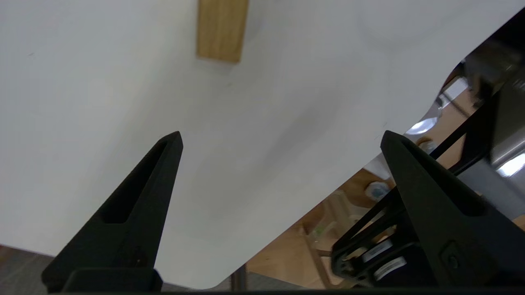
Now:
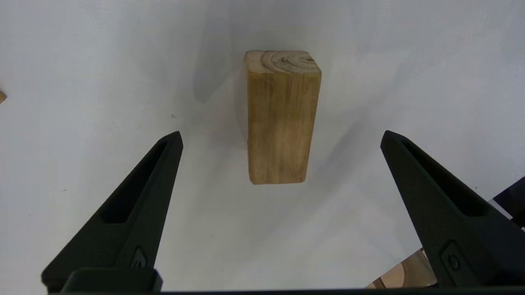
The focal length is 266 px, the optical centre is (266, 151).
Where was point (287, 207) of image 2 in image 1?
[230, 114]
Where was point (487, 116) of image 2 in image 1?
[390, 53]
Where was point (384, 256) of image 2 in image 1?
[312, 188]
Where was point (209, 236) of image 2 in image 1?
[160, 135]
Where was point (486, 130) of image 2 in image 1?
[390, 66]
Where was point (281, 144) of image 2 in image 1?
[222, 19]
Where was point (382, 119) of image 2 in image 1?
[310, 37]
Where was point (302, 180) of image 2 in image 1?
[238, 61]
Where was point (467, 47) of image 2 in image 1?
out of view
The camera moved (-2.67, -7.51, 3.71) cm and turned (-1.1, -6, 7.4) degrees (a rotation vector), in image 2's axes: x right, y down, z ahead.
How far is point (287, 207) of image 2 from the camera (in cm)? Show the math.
Match in image 1: (230, 114)
Lens distortion: small
Without the rotation = (230, 114) rotated by (1.1, 6, -7.4) degrees = (253, 112)
Shift in y = 112 - 207 = -95 px
Pixels from centre = 112 - 151 = -39 px
Depth = (focal length · move down - pixels from centre · move ahead) / shift = (266 · (-7.51) - (-39) · 3.71) / (-95) = (-1997.66 - (-144.69)) / (-95) = -1852.97 / (-95) = 19.5 cm
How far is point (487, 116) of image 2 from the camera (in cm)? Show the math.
Match in image 1: (390, 53)
Lens distortion: small
Without the rotation = (390, 53) rotated by (1.1, 6, -7.4) degrees = (412, 24)
Shift in y = 24 - 116 = -92 px
Pixels from centre = 24 - 151 = -127 px
Depth = (focal length · move down - pixels from centre · move ahead) / shift = (266 · (-7.51) - (-127) · 3.71) / (-92) = (-1997.66 - (-471.17)) / (-92) = -1526.49 / (-92) = 16.6 cm
